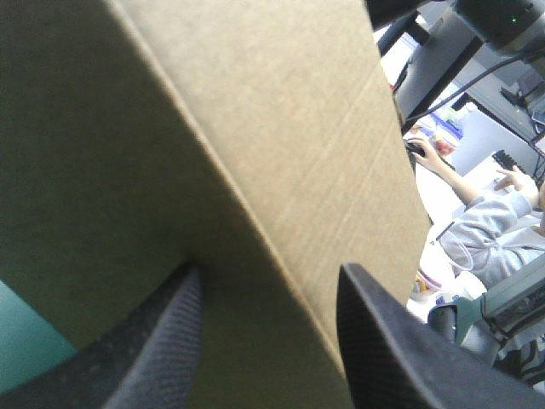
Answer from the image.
Looking through the camera, point (x=120, y=123) is about 100 millimetres away.
The camera's distance to point (x=153, y=332) comes out to 81 millimetres.
Relative to the camera, the brown board near (x=255, y=153) sits at a depth of 115 millimetres.
Between point (x=373, y=376) and point (x=28, y=167), the one closer to the camera is point (x=373, y=376).
In this image, the depth of point (x=190, y=34) is roughly 102 millimetres.
The image puts point (x=261, y=389) at a depth of 151 millimetres.
